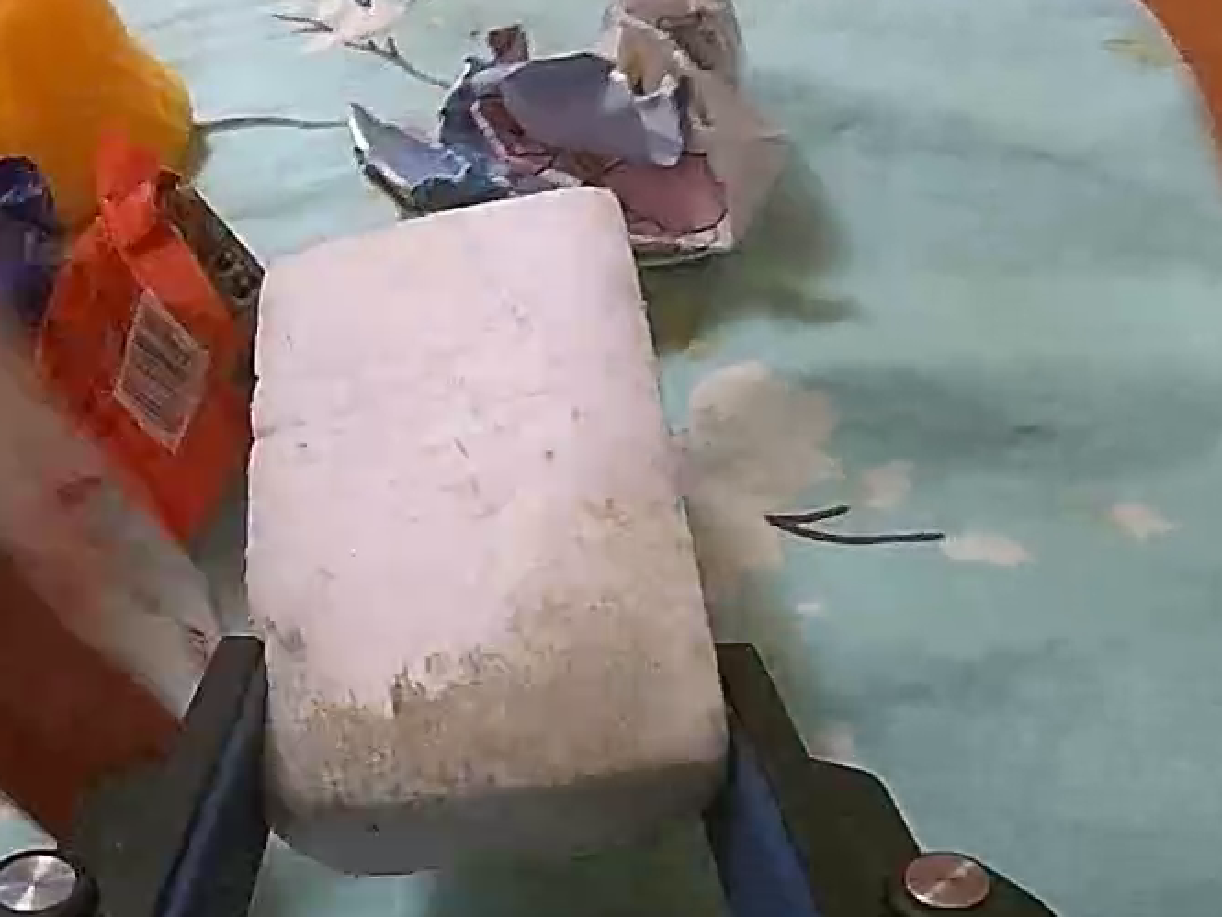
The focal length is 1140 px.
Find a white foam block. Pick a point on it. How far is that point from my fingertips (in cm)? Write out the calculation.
Where the fingertips would meet: pixel (486, 703), depth ≈ 12.9 cm
White foam block: pixel (475, 513), depth ≈ 11.1 cm
Forward = object depth − fingertip depth = 11.1 − 12.9 = -1.8 cm
Right of the fingertips ≈ -0.1 cm
Down from the fingertips ≈ -2.4 cm
Straight-line distance = √(forward² + right² + down²) = √((-1.8)² + (-0.1)² + (-2.4)²) = 3.0 cm
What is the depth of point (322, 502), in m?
0.12
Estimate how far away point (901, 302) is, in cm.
17.1
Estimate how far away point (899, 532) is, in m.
0.15
